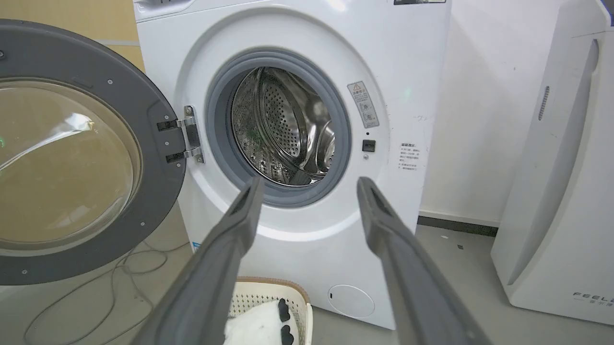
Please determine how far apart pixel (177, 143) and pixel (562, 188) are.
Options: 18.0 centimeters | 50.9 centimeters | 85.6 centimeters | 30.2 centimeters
85.6 centimeters
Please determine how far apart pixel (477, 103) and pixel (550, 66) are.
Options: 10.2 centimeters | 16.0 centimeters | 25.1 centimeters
25.1 centimeters
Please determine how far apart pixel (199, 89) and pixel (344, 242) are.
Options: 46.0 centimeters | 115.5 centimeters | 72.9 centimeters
46.0 centimeters
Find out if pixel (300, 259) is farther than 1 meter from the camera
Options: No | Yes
No
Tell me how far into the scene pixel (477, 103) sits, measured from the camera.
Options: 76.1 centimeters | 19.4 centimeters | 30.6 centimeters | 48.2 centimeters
76.1 centimeters
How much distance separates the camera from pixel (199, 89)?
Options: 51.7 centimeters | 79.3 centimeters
51.7 centimeters
